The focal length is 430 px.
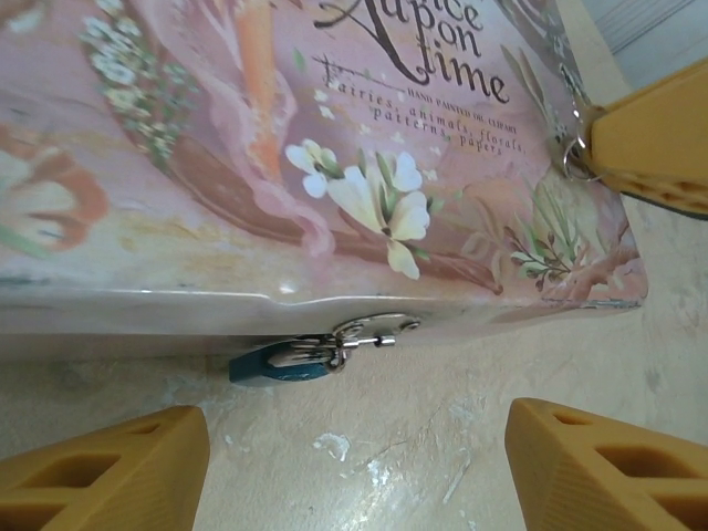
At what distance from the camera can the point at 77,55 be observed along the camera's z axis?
0.216ft

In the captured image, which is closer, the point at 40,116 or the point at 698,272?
the point at 40,116

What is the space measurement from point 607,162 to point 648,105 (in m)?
0.02

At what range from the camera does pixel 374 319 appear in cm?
9.4

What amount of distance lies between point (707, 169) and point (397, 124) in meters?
0.09

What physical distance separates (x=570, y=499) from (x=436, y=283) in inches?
1.78

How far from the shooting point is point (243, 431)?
5.72 inches

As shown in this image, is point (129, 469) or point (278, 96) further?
point (278, 96)

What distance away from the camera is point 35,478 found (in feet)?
0.21

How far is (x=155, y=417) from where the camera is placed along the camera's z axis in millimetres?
84

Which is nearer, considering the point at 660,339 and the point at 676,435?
the point at 676,435

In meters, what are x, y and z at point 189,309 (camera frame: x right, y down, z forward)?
(-0.026, 0.008, 0.070)

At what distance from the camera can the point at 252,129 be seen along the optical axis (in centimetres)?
8.0

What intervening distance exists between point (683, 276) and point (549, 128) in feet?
1.20

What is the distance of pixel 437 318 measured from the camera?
107 mm

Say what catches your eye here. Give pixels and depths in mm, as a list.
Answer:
- padlock [273,366]: 112 mm
- table [466,382]: 209 mm

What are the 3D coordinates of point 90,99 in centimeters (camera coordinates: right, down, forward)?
(-4.0, -2.5, 6.5)

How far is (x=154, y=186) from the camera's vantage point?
0.217ft
